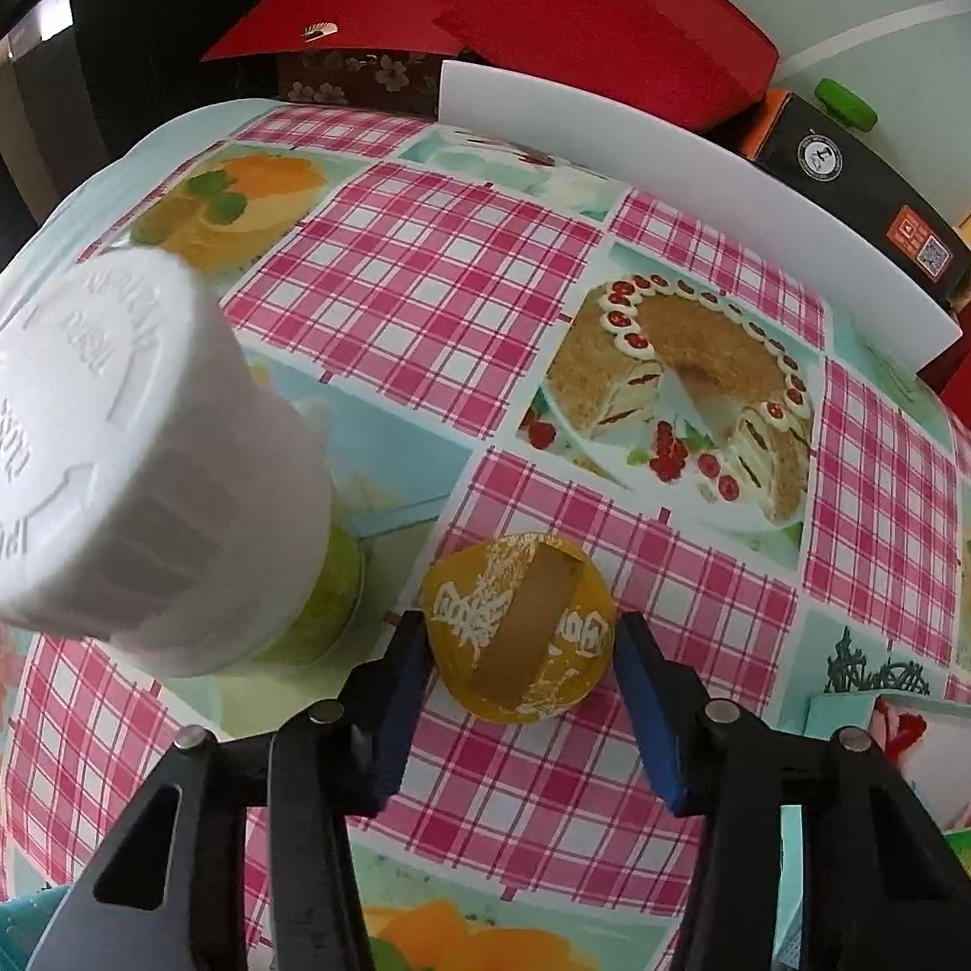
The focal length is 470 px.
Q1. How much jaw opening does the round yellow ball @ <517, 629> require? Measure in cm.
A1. 4.8 centimetres.

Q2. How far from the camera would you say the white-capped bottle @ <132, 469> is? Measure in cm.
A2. 3.1 centimetres.

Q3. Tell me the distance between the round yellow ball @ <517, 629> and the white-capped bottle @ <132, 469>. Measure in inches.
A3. 3.7 inches.

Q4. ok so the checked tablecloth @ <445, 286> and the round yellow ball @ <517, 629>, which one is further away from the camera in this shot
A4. The checked tablecloth.

